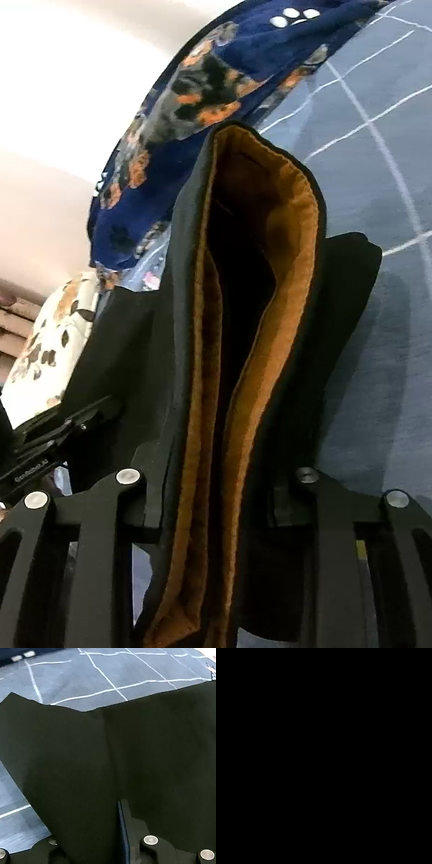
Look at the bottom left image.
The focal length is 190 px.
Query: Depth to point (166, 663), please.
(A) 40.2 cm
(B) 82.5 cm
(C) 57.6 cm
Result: A
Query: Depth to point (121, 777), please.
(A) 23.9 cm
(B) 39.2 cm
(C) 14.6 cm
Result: C
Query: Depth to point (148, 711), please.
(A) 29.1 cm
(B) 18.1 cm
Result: B
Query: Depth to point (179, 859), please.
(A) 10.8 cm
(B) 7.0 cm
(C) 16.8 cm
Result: B
